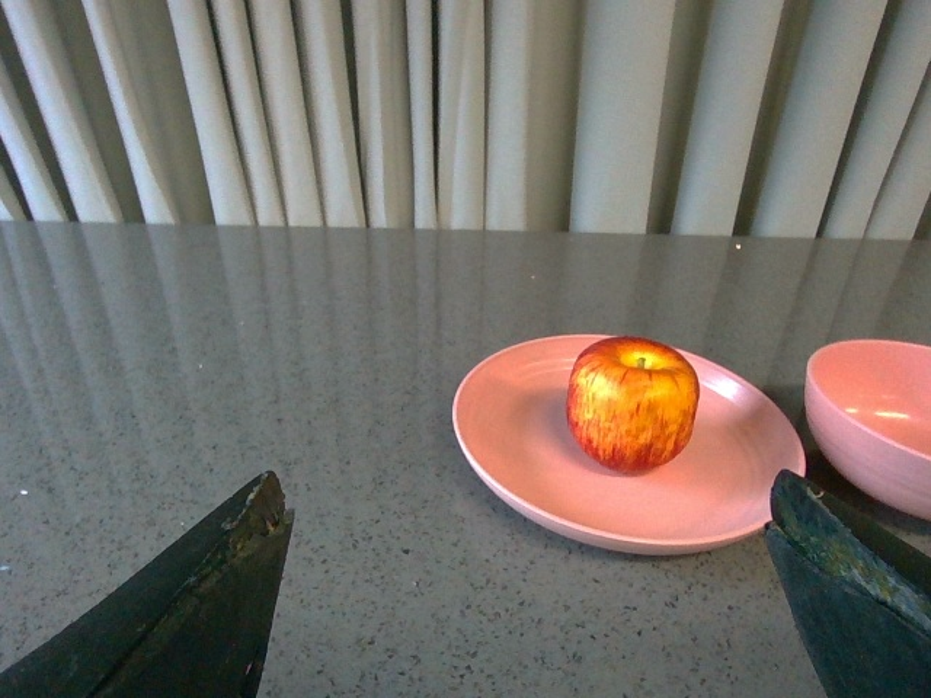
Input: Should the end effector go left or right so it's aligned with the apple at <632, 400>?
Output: Should be right.
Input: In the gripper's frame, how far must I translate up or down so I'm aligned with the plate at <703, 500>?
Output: Go 15.0 centimeters down.
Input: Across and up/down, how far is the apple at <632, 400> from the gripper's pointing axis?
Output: Move 7.5 centimeters right and 9.5 centimeters down.
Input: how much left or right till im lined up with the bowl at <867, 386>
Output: About 24.6 centimeters right.
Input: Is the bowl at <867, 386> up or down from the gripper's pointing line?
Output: Shift down.
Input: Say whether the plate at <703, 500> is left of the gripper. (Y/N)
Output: N.
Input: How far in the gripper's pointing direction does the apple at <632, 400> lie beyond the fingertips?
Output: 16.3 centimeters ahead.
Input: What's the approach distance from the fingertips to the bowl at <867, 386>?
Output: Around 22.7 centimeters to go.
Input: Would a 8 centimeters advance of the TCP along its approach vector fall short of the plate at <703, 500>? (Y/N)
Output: Y.
